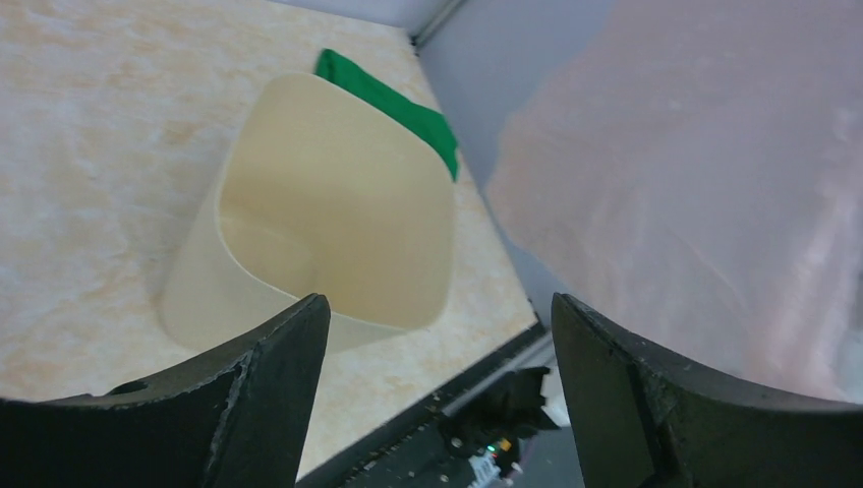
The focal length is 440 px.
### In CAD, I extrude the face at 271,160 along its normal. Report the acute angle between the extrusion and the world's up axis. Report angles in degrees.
88

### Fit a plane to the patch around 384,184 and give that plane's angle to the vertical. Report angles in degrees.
2

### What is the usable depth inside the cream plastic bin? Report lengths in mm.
265

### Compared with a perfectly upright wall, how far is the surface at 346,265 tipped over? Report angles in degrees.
4

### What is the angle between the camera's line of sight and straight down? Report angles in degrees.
46

